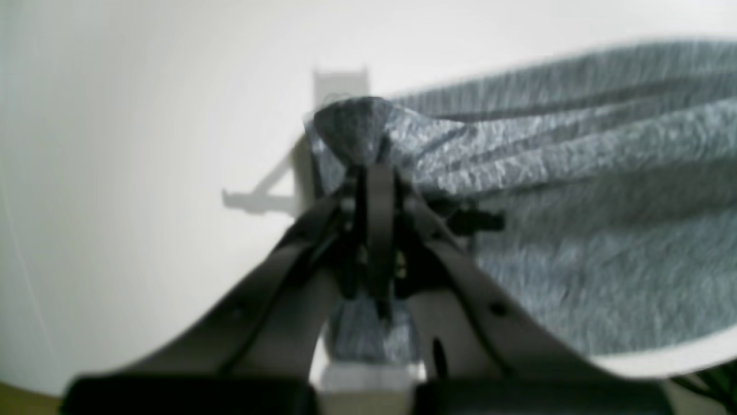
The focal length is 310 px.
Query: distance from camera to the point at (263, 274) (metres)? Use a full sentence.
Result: The point at (263, 274) lies at roughly 0.073 m from the camera.
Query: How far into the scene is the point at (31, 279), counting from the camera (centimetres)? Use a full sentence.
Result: In camera coordinates, the point at (31, 279) has a depth of 30.7 cm.
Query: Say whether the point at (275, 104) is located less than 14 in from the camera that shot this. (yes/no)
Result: yes
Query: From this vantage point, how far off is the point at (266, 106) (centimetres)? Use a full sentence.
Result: The point at (266, 106) sits 21.6 cm from the camera.
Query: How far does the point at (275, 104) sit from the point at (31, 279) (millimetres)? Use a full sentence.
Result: The distance of the point at (31, 279) from the point at (275, 104) is about 324 mm.
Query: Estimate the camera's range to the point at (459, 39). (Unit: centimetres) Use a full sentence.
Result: The point at (459, 39) is at a depth of 18.1 cm.
